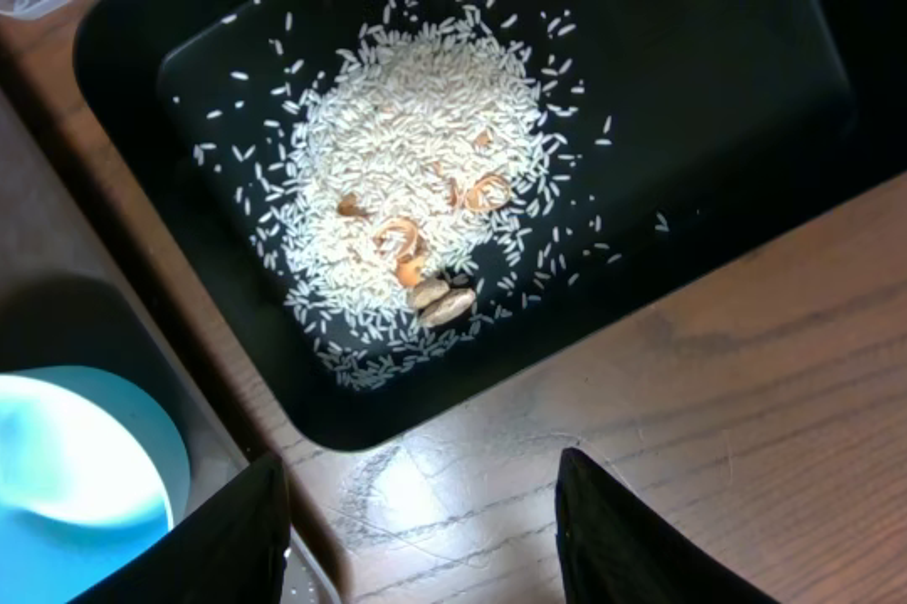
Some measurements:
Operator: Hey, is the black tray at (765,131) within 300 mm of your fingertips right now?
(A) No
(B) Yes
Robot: (B) Yes
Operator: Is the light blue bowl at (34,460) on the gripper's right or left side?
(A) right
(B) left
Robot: (B) left
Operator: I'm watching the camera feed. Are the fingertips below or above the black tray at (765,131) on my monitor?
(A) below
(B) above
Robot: (A) below
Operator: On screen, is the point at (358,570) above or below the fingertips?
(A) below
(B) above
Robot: (A) below
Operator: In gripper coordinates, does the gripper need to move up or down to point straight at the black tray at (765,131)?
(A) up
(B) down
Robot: (A) up
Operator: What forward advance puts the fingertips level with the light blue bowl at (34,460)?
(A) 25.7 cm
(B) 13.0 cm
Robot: (B) 13.0 cm
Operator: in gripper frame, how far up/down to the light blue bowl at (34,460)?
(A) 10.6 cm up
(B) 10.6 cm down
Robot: (B) 10.6 cm down
